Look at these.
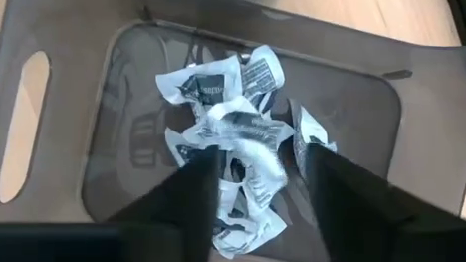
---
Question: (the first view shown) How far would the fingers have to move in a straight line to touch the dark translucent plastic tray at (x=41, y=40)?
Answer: 8.9 cm

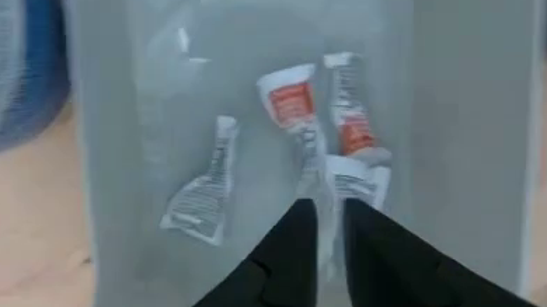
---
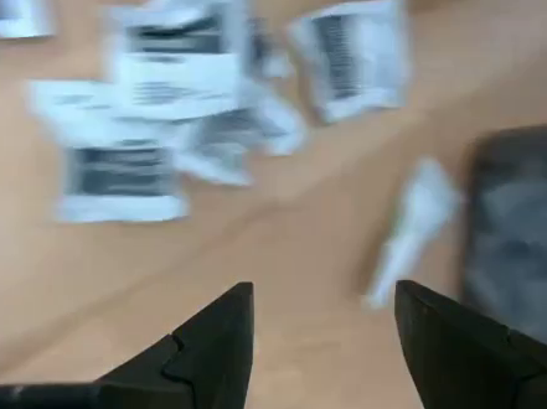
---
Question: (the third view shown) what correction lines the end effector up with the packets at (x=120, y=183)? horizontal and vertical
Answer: left: 7.3 cm and up: 1.7 cm

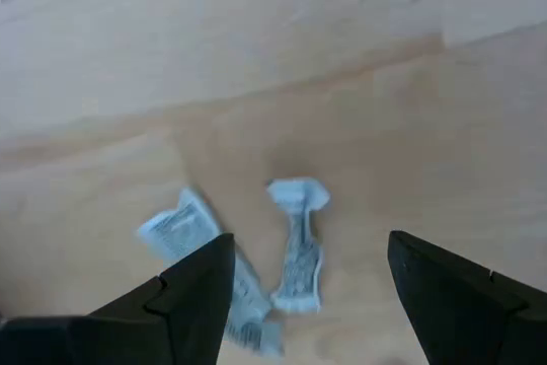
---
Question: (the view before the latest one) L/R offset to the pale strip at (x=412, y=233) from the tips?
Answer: right: 5.5 cm

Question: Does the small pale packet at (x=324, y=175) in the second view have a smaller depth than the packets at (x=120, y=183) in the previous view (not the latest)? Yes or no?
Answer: no

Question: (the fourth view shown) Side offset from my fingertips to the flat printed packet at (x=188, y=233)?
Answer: left: 4.7 cm

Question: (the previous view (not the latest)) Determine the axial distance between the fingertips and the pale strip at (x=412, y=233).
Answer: 9.5 cm

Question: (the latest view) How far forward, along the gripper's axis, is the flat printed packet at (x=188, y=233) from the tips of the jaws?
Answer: 2.0 cm

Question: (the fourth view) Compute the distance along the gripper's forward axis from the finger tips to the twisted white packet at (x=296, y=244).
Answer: 1.3 cm

